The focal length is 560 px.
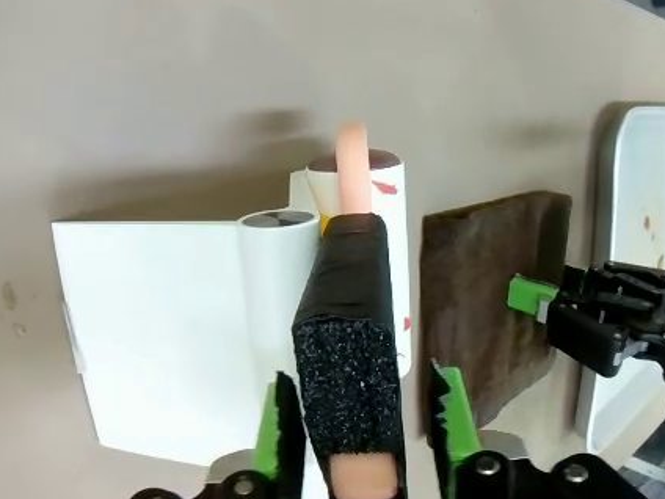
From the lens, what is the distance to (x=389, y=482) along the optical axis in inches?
4.73

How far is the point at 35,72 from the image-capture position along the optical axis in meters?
0.19

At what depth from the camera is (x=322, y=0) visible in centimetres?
26.3

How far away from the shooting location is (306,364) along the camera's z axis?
0.11m

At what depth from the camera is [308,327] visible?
0.11 metres

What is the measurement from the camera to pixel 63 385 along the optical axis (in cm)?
21.8

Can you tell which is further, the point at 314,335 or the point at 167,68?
the point at 167,68

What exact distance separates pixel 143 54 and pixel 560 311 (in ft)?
0.90

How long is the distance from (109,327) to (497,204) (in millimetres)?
262

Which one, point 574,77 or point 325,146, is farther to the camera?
point 574,77

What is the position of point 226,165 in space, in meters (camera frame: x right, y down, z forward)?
(-0.048, -0.038, 0.250)

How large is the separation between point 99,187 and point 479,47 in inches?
9.84

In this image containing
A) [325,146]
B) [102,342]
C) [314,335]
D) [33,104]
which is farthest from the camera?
[325,146]

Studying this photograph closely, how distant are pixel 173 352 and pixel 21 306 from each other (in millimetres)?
67

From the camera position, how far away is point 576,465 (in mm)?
100

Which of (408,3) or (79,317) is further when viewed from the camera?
(408,3)

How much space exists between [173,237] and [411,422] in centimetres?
24.1

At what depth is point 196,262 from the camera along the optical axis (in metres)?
0.19

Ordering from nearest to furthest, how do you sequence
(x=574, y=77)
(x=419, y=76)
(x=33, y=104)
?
(x=33, y=104)
(x=419, y=76)
(x=574, y=77)

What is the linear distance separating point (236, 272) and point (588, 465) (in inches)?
4.88

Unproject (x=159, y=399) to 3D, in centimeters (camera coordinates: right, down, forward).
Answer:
(-6.9, 5.9, 21.2)

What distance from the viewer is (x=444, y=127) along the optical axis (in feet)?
1.10

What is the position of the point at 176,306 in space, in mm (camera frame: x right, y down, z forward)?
(-56, 20, 196)
